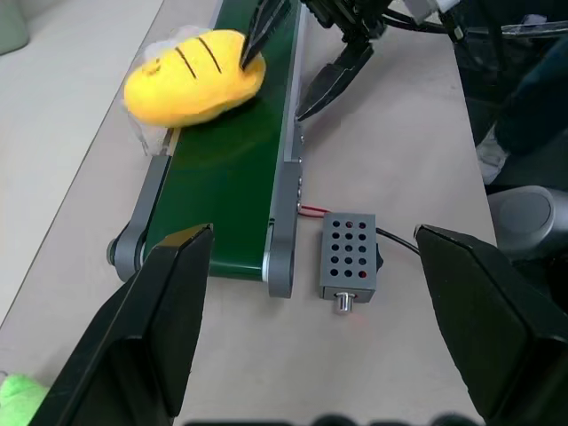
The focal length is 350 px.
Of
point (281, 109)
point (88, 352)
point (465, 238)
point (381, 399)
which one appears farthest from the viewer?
point (281, 109)

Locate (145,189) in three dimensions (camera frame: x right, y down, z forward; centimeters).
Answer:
(-9.6, -1.8, 24.4)

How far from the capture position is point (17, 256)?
11.85 inches

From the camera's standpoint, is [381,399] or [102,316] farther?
[381,399]

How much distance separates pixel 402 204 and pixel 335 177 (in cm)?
6.3

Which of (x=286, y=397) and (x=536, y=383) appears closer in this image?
(x=536, y=383)

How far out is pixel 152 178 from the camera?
0.248 meters

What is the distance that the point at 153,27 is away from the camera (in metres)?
0.468

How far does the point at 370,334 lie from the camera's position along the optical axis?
0.807 ft

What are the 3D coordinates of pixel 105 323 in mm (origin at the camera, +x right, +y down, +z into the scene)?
(-31, 19, 62)

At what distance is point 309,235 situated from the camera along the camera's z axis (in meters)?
0.288

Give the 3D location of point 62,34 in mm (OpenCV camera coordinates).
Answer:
(-301, -248, 472)

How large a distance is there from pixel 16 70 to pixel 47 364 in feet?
1.253

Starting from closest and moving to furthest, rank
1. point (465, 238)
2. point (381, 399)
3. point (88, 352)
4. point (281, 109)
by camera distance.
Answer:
point (88, 352)
point (465, 238)
point (381, 399)
point (281, 109)

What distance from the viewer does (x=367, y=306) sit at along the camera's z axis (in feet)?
0.840

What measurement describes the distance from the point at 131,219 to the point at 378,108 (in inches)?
10.22

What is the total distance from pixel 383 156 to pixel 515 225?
0.742 feet

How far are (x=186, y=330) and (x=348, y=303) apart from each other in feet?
0.603

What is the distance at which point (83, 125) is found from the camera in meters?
0.379

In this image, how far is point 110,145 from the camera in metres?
0.361

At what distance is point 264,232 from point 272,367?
0.312ft

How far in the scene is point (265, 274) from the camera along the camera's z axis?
21.2 centimetres

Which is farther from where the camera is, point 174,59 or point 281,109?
point 281,109
